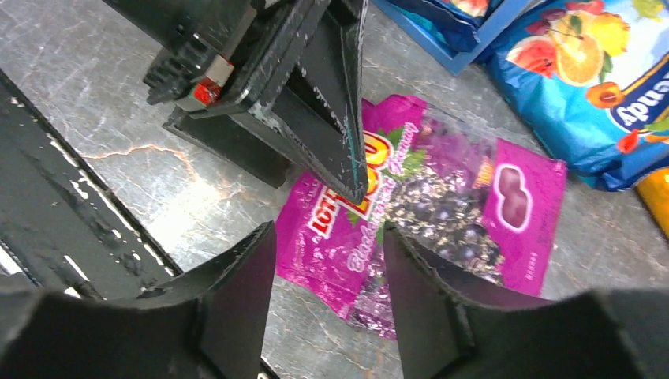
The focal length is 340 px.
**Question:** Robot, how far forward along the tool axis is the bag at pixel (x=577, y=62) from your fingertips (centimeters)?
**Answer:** 16

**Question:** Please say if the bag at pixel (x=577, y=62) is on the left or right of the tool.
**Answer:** right

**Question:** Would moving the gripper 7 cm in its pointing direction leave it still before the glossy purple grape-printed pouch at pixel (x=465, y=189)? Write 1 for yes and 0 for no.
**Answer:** 0

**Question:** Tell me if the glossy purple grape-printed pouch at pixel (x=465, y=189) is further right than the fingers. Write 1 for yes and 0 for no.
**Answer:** 1

